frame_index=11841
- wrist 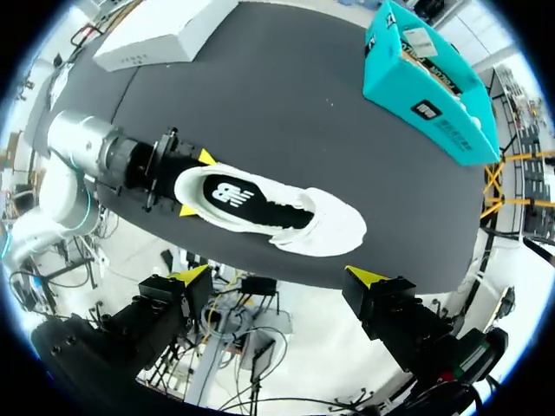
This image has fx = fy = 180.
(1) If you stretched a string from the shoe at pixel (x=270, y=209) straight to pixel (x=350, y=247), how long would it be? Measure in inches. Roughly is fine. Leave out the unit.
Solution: 6
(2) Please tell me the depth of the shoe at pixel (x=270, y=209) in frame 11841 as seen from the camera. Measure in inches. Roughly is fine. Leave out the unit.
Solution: 11
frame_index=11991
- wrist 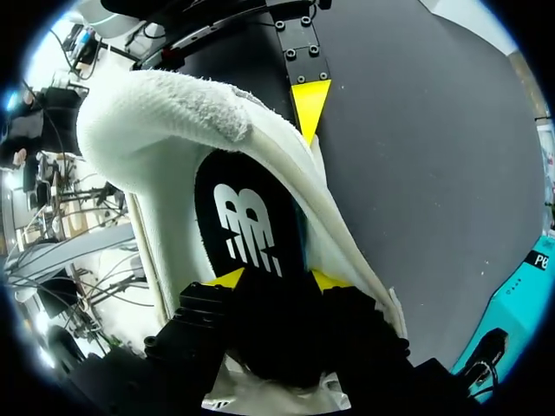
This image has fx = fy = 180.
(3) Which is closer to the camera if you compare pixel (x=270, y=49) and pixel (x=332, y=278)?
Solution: pixel (x=332, y=278)
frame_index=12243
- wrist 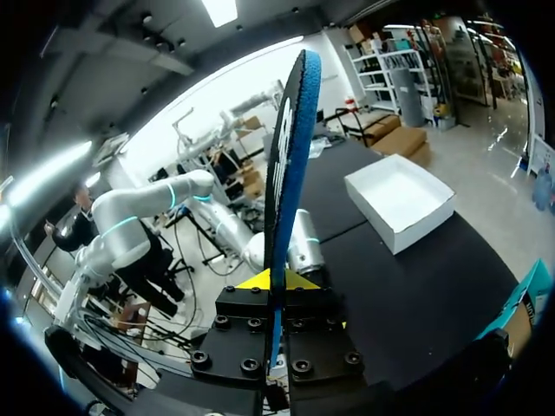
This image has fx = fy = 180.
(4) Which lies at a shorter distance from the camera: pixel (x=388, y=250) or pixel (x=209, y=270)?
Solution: pixel (x=388, y=250)
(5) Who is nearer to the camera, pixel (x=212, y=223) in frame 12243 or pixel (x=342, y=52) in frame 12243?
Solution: pixel (x=212, y=223) in frame 12243
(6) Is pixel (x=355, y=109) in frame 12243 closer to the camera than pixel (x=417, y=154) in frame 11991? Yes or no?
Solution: no
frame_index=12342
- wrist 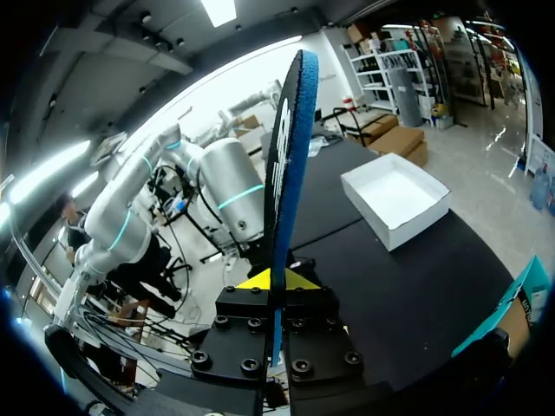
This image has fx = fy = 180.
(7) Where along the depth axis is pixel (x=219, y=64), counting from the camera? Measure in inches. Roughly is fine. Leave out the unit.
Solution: 131
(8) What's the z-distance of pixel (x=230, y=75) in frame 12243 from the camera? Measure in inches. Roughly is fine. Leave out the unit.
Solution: 142
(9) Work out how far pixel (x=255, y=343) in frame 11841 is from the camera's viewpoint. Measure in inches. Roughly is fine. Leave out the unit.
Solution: 30
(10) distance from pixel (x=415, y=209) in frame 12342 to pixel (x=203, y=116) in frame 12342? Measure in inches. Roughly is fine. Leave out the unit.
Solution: 189
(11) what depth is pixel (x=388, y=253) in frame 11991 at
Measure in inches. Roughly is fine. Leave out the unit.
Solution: 5
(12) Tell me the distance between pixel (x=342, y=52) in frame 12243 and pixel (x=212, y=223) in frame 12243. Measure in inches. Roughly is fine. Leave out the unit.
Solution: 205
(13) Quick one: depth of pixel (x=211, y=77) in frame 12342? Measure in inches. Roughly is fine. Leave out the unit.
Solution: 137
